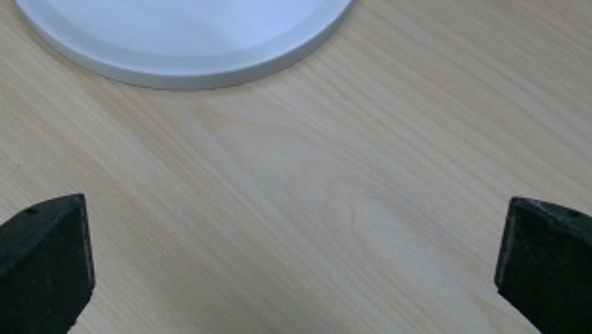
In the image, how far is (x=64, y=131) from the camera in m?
0.190

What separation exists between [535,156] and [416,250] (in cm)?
8.4

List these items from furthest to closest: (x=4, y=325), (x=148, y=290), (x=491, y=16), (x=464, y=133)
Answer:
(x=491, y=16)
(x=464, y=133)
(x=148, y=290)
(x=4, y=325)

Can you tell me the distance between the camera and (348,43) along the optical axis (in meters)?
0.234

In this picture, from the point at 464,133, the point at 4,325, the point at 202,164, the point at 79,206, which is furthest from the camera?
the point at 464,133

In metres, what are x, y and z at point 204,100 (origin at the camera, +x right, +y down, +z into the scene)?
(-0.046, -0.033, 0.207)

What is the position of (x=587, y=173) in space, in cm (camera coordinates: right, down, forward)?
(14.6, 0.4, 22.4)

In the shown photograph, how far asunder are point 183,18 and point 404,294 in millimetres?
171

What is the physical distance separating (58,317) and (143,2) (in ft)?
0.608

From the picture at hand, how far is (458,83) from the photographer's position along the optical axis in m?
0.234

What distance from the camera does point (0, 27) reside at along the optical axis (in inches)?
8.12

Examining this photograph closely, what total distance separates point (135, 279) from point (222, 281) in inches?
1.45

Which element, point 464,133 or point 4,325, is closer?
point 4,325

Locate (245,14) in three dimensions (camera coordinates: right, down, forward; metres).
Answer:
(-0.027, -0.079, 0.217)

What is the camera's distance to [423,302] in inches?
7.33

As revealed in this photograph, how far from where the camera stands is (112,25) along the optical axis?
0.671 feet

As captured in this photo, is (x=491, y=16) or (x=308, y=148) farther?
(x=491, y=16)

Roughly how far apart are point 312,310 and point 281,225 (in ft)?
0.128

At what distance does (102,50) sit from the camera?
0.197 meters

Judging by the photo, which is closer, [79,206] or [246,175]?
[79,206]

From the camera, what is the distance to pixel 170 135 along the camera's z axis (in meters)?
0.198

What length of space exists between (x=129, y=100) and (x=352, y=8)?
0.134 meters

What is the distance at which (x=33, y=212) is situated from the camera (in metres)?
0.075
